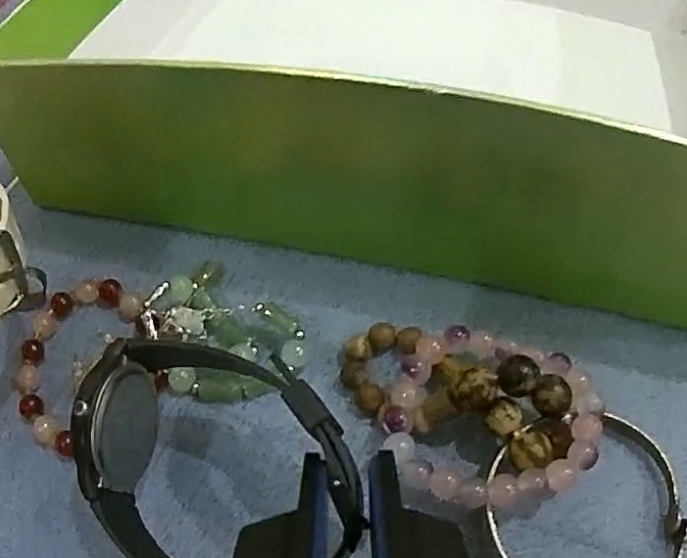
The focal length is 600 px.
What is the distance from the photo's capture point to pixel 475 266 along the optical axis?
17.9 centimetres

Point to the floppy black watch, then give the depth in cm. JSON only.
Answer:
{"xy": [127, 435], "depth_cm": 13.1}

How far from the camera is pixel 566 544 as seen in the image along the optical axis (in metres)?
0.14

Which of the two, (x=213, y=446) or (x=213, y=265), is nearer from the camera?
(x=213, y=446)

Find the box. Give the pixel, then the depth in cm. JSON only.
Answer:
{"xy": [421, 180], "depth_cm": 15.7}

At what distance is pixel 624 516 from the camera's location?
0.14 metres

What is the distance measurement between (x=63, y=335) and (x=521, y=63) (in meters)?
0.22

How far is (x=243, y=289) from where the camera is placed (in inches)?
7.53

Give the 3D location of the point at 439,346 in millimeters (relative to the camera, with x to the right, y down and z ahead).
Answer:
(26, 18, 163)

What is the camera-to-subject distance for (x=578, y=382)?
5.96 inches

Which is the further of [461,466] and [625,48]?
[625,48]

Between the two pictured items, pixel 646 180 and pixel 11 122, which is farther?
pixel 11 122

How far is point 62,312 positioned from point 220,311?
0.06 m

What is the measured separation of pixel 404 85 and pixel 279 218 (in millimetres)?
67

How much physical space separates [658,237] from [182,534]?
150mm

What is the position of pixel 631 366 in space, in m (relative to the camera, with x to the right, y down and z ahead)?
(0.088, 0.026, 0.168)

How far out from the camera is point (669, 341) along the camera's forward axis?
0.17 m

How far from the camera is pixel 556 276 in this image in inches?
6.76

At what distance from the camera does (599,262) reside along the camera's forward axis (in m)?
0.16
